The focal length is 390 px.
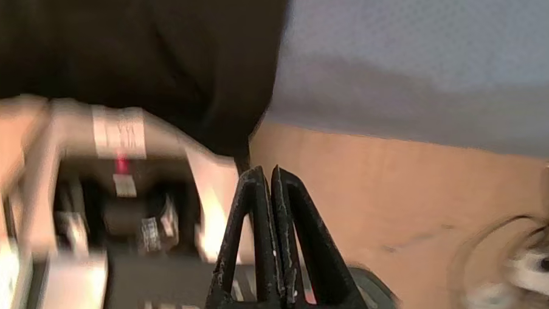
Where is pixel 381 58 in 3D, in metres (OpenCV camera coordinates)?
(0.086, -0.078, 0.332)

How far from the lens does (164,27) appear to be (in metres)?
0.338

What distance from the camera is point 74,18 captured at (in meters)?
0.343

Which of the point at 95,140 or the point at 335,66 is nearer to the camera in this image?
the point at 335,66

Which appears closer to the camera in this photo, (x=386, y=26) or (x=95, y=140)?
(x=386, y=26)

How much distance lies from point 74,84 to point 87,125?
1.040ft

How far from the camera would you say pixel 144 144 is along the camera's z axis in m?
0.689

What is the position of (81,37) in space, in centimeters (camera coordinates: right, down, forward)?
(-18.2, -11.1, 35.6)

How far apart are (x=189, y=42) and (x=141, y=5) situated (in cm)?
5.0

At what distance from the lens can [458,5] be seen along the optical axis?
0.316 metres

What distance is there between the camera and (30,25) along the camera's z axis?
350mm

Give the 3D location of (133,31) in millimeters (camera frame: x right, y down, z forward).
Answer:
(-128, -111, 347)

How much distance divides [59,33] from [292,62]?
0.221m

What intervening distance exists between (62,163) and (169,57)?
1.647 ft

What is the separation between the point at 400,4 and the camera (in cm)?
31.9

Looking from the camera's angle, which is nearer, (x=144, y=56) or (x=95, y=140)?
(x=144, y=56)

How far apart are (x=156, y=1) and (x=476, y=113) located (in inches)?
11.23

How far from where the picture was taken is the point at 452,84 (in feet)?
1.090

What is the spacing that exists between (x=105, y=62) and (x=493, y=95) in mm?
348

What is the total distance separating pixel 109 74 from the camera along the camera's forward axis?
1.263 feet

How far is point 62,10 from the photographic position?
1.111 ft
